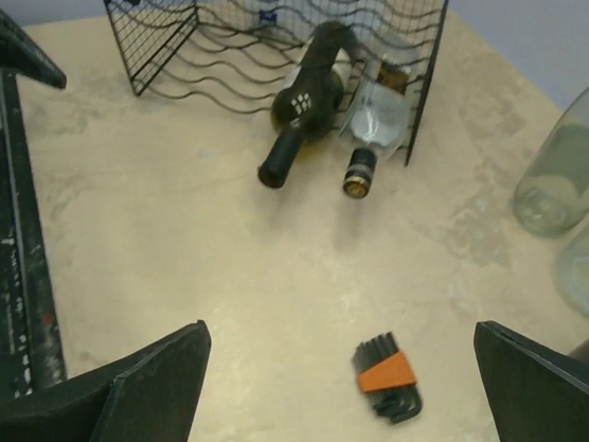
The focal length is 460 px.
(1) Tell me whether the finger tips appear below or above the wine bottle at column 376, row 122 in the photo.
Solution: Below.
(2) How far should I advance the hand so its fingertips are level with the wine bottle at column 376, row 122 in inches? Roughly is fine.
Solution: 16 in.
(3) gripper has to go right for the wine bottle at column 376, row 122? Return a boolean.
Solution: True
